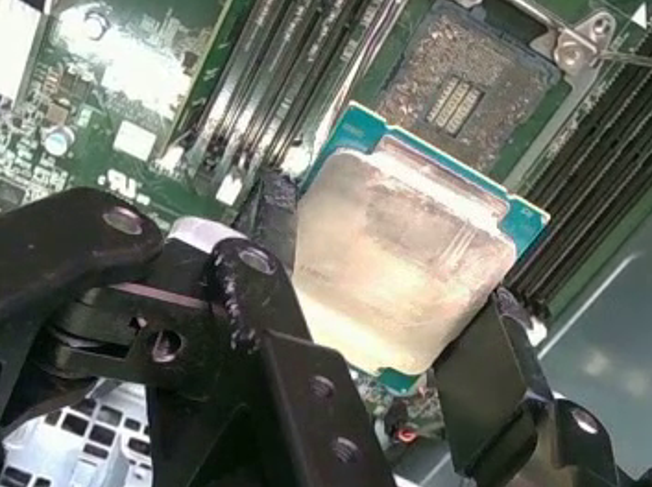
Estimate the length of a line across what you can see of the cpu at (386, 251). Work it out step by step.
Real size ≈ 4.2 cm
Edges: (299, 198), (479, 307)
Size in the image = √((479 − 299)² + (307 − 198)²) = 210 px
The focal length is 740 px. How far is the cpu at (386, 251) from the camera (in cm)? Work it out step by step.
Distance from the camera = focal length × real size ÷ size in the image = 740 × 4.2 ÷ 210 = 14.8 cm
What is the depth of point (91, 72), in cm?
25.6
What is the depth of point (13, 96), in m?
0.255
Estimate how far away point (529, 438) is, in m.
0.120
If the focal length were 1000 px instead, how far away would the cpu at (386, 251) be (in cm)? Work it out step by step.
Distance from the camera = focal length × real size ÷ size in the image = 1000 × 4.2 ÷ 210 = 20.0 cm
